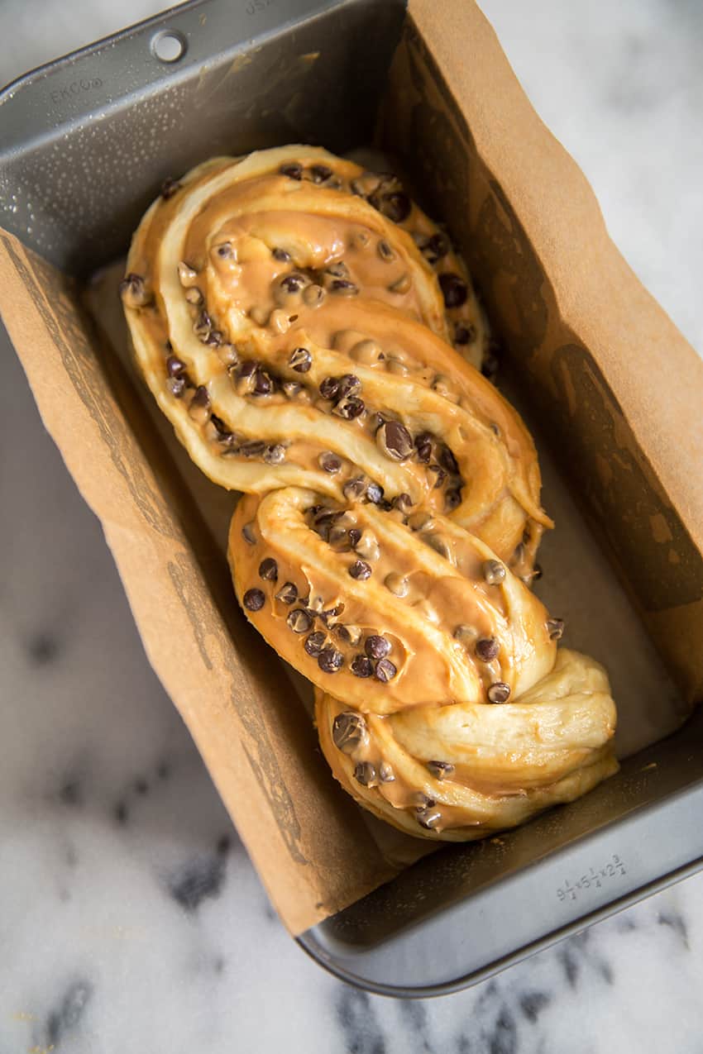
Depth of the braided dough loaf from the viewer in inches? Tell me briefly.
14.2 inches or so.
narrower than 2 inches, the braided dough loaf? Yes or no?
No
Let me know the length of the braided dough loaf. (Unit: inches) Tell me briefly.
Looks like 7.9 inches.
